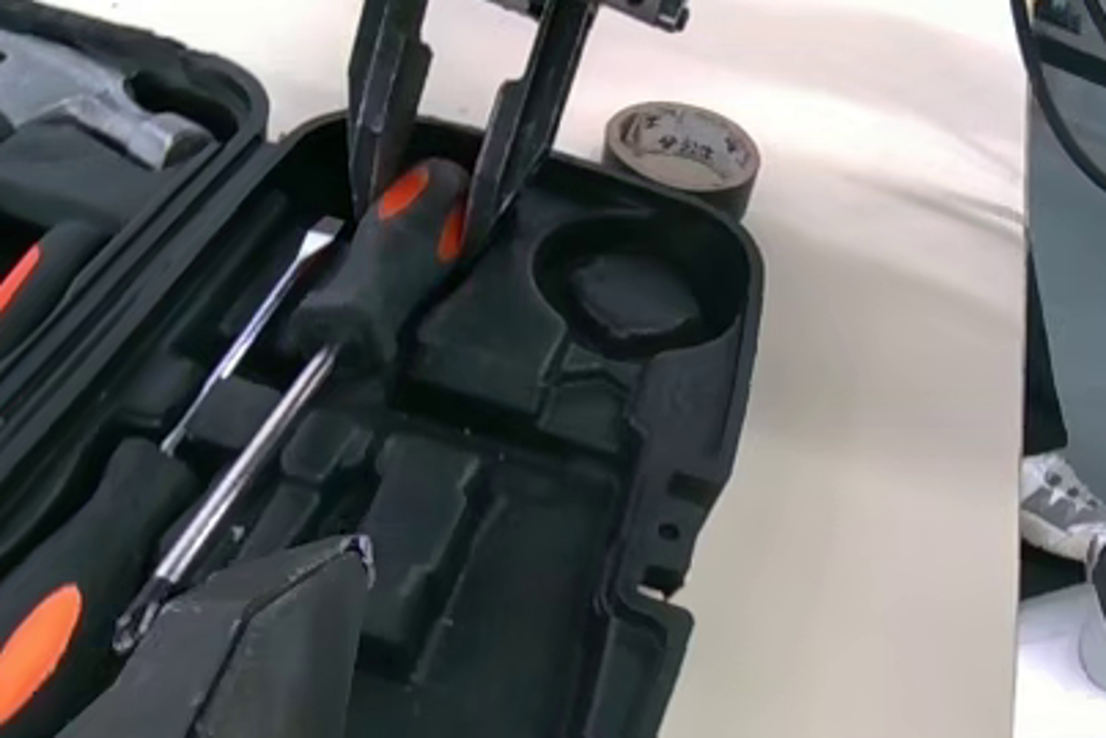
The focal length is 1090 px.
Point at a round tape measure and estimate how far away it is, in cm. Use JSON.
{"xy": [692, 152], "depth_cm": 36.6}
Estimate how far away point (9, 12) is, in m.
0.311
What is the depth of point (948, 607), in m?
0.274
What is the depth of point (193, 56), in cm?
31.4
